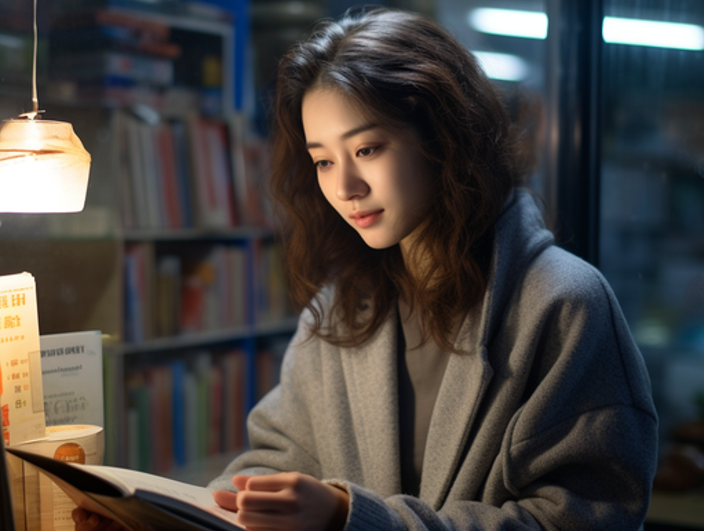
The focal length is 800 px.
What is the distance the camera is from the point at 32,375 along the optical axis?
3.46ft

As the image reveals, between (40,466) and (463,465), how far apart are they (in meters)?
0.57

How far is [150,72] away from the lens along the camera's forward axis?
2.44 meters

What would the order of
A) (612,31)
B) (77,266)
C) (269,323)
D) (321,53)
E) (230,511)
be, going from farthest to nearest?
1. (269,323)
2. (612,31)
3. (77,266)
4. (321,53)
5. (230,511)

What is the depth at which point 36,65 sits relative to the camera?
4.03ft

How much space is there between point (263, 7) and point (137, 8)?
1.24m

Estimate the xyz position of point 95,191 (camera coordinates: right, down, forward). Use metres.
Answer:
(-0.47, -0.14, 1.45)

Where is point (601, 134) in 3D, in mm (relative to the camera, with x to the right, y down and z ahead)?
(595, -312, 1909)

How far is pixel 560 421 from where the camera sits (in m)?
1.09

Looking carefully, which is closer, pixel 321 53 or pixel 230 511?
pixel 230 511

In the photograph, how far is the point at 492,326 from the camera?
1.17 m

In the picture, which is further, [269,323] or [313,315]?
[269,323]

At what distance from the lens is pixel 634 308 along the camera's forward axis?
1.89 meters

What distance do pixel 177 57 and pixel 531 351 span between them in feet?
5.43

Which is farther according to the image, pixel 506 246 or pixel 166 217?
pixel 166 217

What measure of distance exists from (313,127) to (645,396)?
599 mm

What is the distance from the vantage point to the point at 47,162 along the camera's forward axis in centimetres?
105

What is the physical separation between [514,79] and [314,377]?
1738mm

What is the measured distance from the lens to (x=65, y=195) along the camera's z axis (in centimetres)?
108

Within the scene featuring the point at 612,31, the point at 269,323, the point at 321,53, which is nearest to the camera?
the point at 321,53

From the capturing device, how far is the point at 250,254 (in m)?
3.20

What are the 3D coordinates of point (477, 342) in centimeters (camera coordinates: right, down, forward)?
(18, 11, 117)

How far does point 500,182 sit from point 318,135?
0.29 m
